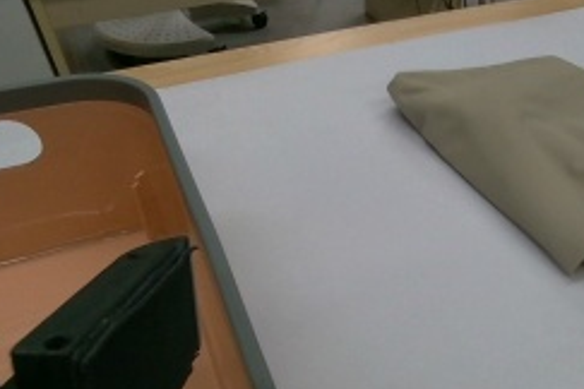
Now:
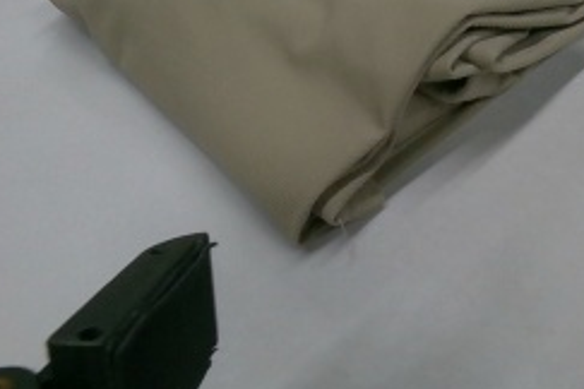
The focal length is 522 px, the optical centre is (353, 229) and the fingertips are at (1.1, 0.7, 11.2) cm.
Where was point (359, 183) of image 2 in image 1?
out of view
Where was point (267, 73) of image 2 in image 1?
[556, 177]
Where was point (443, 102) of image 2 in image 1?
out of view
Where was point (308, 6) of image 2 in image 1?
[580, 144]
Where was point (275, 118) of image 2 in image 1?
[563, 203]
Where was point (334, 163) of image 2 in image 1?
out of view
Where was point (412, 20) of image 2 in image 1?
out of view
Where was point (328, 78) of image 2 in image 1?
out of view
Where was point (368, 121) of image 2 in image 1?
out of view
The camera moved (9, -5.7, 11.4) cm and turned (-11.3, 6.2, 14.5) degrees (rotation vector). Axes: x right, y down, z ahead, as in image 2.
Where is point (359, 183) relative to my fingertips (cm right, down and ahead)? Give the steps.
In image 1: out of view, so can't triangulate
Depth ≈ 14.7 cm
Right of the camera = (x − centre x) × depth / focal length = (359 − 353) × 14.7 / 522 = 0.2 cm
Down from the camera = (y − centre y) × depth / focal length = (183 − 229) × 14.7 / 522 = -1.3 cm
Offset = (right, down, depth) − fingertips = (0.2, -1.3, 14.7) − (1.1, 0.7, 11.2) = (-0.9, -2.0, 3.5) cm
Would closing now pinch that exact spot? no
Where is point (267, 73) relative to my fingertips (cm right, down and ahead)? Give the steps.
In image 1: (556, 177)
Lens distortion: small
Without the rotation = (556, 177) rotated by (11.3, -6.2, -14.5) degrees = (469, 30)
Shift in x = 469 − 267 = 202 px
Pixels from centre = 469 − 353 = 116 px
Depth = (focal length × move right − pixels from centre × move ahead) / shift = (522 × 9 − 116 × 11.4) / 202 = (4698 − 1322.4) / 202 = 3375.6 / 202 = 16.7 cm
Right of the camera = (x − centre x) × depth / focal length = (267 − 353) × 16.7 / 522 = -2.8 cm
Down from the camera = (y − centre y) × depth / focal length = (73 − 229) × 16.7 / 522 = -5.0 cm
Offset = (right, down, depth) − fingertips = (-2.8, -5.0, 16.7) − (1.1, 0.7, 11.2) = (-3.9, -5.7, 5.5) cm
Would closing now pinch that exact spot? no
